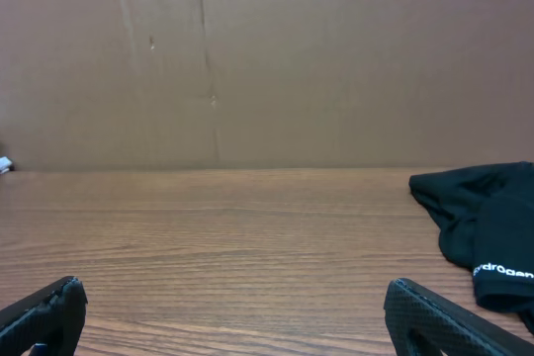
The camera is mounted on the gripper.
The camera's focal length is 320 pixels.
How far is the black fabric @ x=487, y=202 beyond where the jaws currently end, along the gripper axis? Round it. around 29 centimetres
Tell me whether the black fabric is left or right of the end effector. right
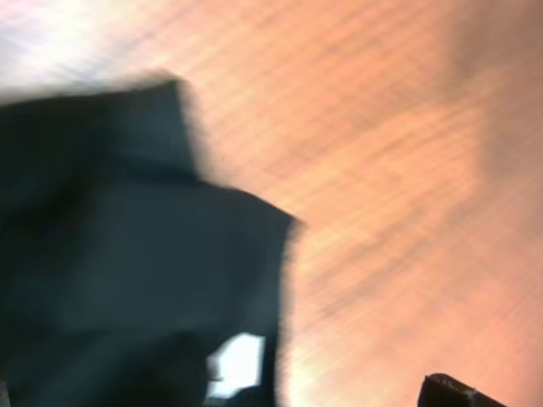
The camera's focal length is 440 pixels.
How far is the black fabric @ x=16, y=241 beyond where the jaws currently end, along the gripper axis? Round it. around 10 centimetres
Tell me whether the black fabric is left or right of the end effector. left
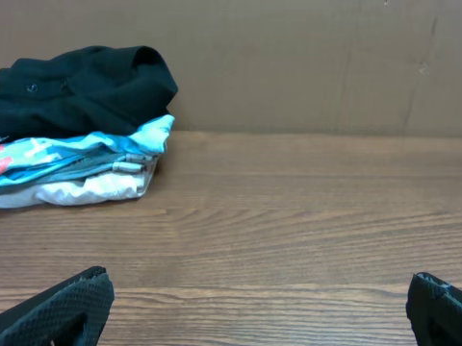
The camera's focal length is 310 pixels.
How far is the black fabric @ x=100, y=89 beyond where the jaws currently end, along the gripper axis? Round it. around 34 centimetres
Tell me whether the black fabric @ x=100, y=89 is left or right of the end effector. left
